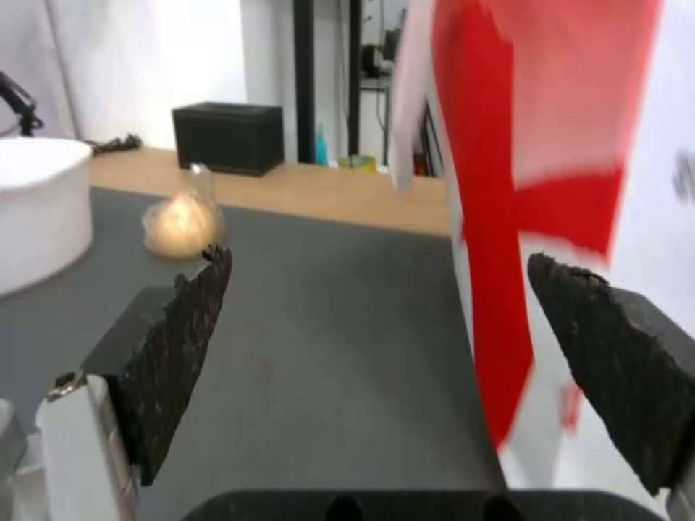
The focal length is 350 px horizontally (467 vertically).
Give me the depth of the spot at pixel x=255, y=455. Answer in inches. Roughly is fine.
10 in.
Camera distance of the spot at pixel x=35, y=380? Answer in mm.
317 mm.
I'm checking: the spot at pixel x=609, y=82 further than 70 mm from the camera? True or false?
True.
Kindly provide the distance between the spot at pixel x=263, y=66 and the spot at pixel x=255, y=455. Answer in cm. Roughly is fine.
88 cm.
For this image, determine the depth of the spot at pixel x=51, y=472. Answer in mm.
59 mm.
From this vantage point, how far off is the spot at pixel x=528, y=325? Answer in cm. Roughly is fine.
18 cm.
